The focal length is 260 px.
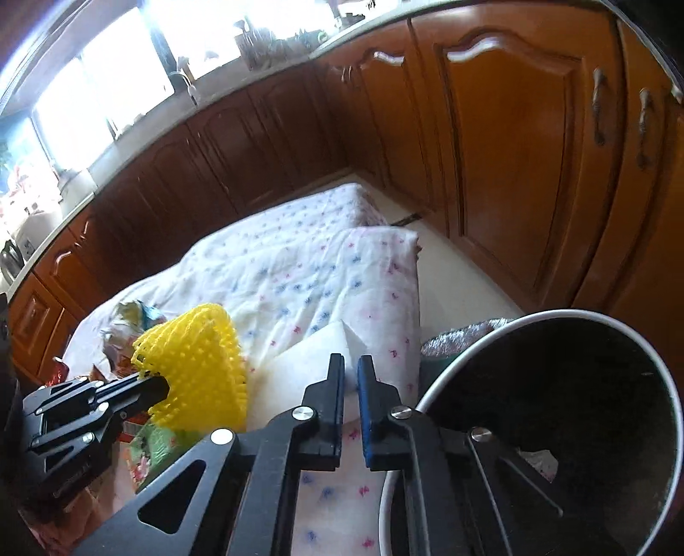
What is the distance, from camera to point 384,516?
0.264 ft

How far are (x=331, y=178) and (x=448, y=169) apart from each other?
973 mm

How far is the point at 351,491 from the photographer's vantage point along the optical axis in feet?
0.372

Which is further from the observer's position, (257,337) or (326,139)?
(326,139)

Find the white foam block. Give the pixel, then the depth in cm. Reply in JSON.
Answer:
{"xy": [299, 368], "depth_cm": 15.0}

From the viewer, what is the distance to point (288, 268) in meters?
0.258

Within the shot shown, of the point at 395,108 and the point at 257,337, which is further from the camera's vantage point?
the point at 395,108

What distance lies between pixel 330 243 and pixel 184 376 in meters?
0.183

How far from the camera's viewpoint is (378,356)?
0.555 feet

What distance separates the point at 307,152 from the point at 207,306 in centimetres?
138.0

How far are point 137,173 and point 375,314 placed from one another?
154.0 cm

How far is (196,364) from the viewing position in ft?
0.442

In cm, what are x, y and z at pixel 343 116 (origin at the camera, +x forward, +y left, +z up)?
(104.4, 2.1, 84.0)

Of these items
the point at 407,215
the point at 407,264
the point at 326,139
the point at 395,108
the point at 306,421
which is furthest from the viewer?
the point at 326,139

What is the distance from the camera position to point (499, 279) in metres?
0.629

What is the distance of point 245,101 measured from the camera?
3.224 feet

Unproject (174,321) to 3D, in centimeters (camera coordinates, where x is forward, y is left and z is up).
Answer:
(14.4, 11.2, -1.8)

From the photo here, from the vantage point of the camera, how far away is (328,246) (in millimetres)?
258

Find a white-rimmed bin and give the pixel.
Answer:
[556, 406]
